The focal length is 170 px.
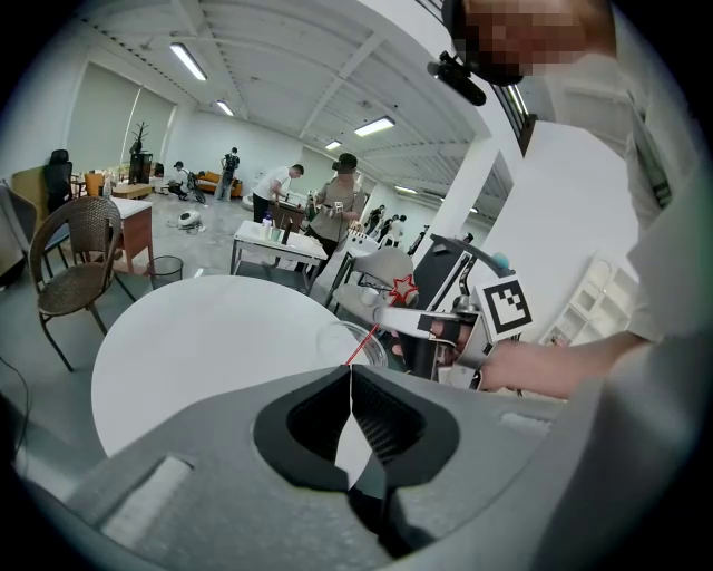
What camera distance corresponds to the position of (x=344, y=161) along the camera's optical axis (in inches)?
50.40

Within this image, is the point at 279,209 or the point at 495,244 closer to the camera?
the point at 495,244

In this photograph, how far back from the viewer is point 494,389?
14.7cm

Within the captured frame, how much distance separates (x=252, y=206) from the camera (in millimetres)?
4058

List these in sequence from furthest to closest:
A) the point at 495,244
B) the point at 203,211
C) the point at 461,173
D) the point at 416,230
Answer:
the point at 416,230 > the point at 203,211 > the point at 495,244 > the point at 461,173

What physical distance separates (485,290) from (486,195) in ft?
14.40

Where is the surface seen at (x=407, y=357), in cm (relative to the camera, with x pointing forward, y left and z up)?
(22.0, -7.9, -10.7)

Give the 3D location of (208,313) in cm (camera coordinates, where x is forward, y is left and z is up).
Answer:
(27.8, 29.1, -6.5)

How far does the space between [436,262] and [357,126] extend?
3.61 metres

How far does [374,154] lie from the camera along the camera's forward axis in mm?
3762

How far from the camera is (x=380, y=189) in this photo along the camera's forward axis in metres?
5.13

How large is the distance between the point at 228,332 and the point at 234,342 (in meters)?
0.03

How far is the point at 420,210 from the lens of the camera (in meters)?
4.33

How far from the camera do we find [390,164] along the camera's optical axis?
4.08m

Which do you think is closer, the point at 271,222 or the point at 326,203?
the point at 271,222

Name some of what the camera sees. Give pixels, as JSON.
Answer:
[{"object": "star stick", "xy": [370, 335]}, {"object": "cup", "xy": [334, 339]}, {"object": "bench", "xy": [199, 356]}]

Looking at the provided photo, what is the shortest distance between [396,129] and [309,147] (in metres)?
3.10

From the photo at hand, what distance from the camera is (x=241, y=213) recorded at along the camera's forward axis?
3.61 m
